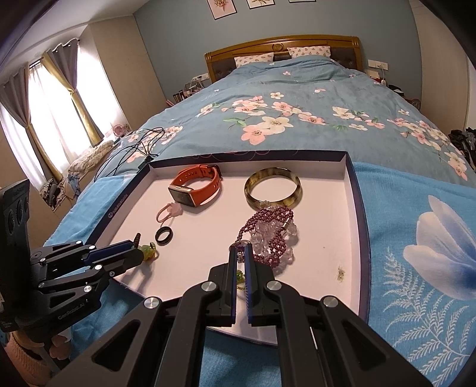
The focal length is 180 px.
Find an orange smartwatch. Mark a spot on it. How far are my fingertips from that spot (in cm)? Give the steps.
Where the fingertips would meet: pixel (240, 256), depth ≈ 12.9 cm
Orange smartwatch: pixel (189, 196), depth ≈ 20.2 cm
Ahead = object depth − fingertip depth = 20.2 − 12.9 = 7.3 cm
Right of the fingertips ≈ -5.7 cm
Down from the fingertips ≈ -4.7 cm
Distance = √(ahead² + right² + down²) = √(7.3² + (-5.7)² + (-4.7)²) = 10.4 cm
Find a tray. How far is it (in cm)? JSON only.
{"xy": [329, 215], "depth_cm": 15.9}
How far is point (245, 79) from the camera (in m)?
1.272
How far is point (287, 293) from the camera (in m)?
0.069
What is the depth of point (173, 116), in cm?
99.4
